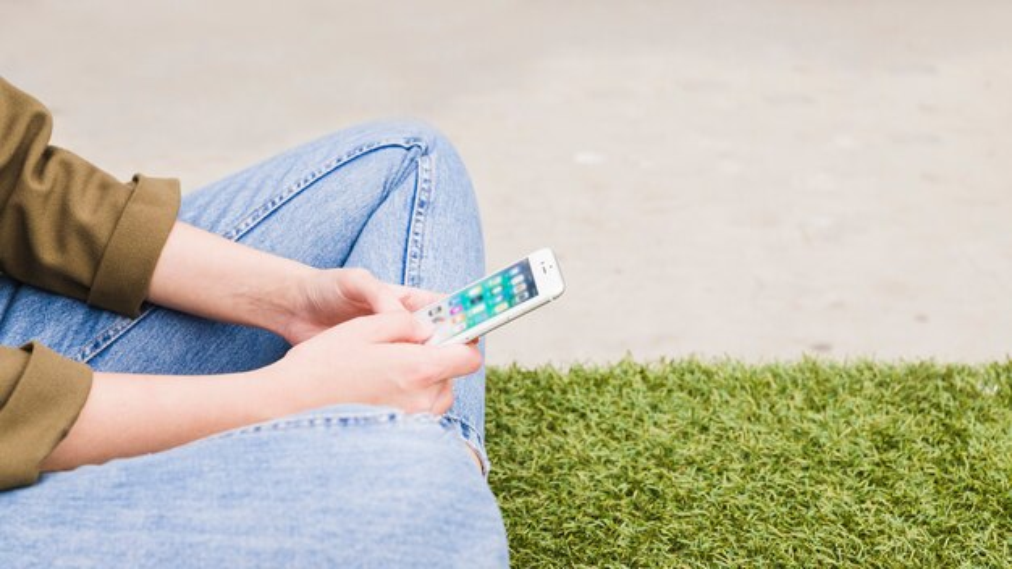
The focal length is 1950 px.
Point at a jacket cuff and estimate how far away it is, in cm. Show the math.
Pixel: (136, 246)
Opposite edges: (109, 309), (164, 178)
Size in pixels = √((164 - 109)² + (309 - 178)²) = 142 px
Real size ≈ 10.3 cm
Distance = focal length × real size / size in pixels = 1950 × 10.3 / 142 = 141.4 cm
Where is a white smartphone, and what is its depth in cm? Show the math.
Pixel: (495, 299)
Opposite edges: (427, 341), (558, 269)
Size in pixels = √((558 - 427)² + (341 - 269)²) = 149 px
Real size ≈ 10.3 cm
Distance = focal length × real size / size in pixels = 1950 × 10.3 / 149 = 134.8 cm
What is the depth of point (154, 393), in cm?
126.3
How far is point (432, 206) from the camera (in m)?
1.50
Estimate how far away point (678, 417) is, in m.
1.83
